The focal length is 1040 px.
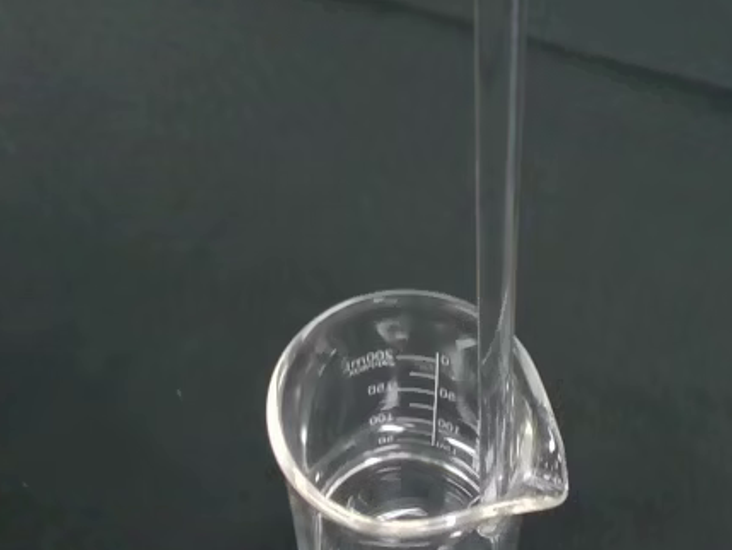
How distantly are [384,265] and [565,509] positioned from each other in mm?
116

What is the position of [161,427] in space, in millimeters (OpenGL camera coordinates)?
(-71, -53, -360)

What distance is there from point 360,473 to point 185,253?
13.2cm

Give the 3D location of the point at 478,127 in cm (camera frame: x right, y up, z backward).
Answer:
(4.8, 6.4, -44.6)

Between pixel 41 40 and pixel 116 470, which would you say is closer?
pixel 116 470

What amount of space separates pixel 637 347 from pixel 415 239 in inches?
3.67

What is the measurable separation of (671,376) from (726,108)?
5.66 inches

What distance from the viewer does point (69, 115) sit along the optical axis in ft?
1.502

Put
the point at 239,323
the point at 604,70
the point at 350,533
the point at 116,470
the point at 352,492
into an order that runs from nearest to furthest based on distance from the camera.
1. the point at 350,533
2. the point at 352,492
3. the point at 116,470
4. the point at 239,323
5. the point at 604,70

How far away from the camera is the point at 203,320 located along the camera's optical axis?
0.388 m

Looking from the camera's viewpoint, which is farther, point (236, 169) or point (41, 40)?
point (41, 40)

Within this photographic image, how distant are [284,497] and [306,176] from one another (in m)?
0.144

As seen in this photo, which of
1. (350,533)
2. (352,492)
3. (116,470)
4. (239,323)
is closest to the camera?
(350,533)

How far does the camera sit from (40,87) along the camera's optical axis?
469 mm

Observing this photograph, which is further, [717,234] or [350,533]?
[717,234]

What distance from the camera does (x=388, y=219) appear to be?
1.367 ft

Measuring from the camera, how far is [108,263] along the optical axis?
40.5cm

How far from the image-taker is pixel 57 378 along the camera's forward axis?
37.3 centimetres

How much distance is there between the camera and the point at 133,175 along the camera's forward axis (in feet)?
1.427

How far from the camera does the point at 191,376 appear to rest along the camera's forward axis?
373 millimetres

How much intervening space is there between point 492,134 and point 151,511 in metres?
0.211

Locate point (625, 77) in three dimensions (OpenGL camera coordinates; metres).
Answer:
(0.115, 0.088, -0.465)

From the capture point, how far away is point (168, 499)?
344mm
